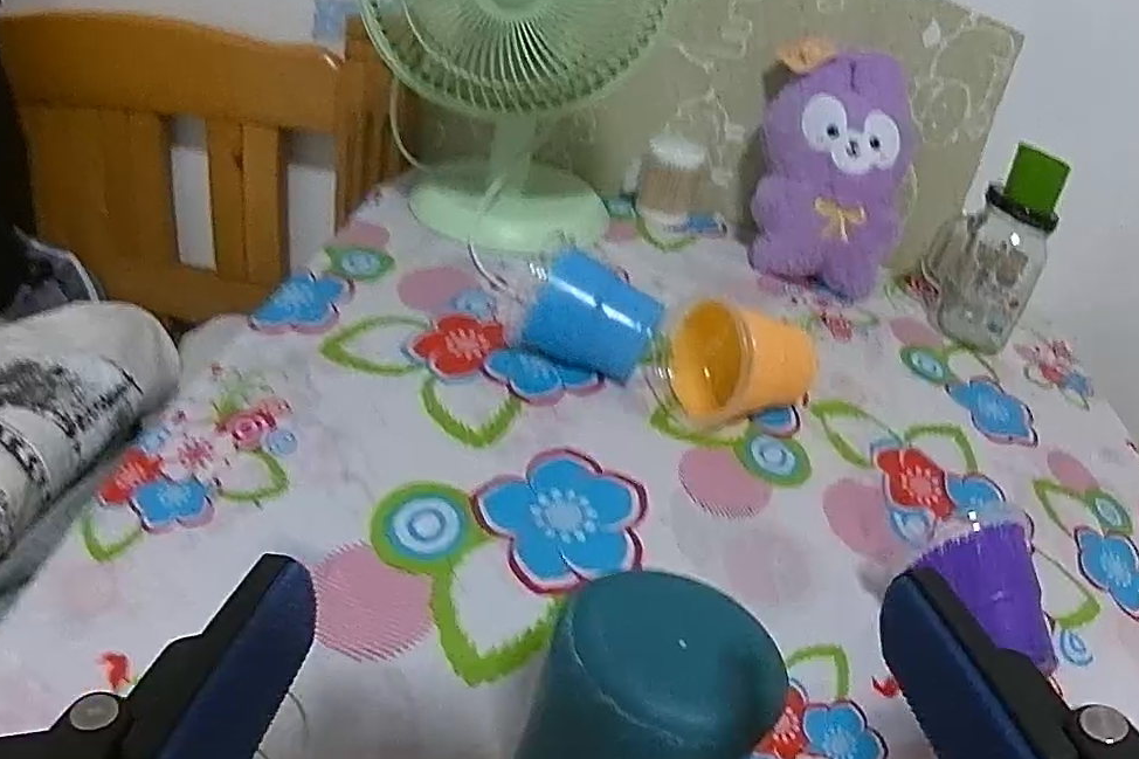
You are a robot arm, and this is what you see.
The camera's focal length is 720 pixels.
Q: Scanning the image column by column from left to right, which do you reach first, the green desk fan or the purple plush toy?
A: The green desk fan
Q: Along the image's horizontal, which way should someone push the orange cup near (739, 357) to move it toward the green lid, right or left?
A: Right
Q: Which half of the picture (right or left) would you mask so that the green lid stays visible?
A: Left
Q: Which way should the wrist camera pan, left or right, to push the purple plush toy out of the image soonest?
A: Left
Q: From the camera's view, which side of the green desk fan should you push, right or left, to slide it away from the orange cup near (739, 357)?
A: Right
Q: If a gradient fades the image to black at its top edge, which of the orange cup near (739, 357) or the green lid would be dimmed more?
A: The green lid
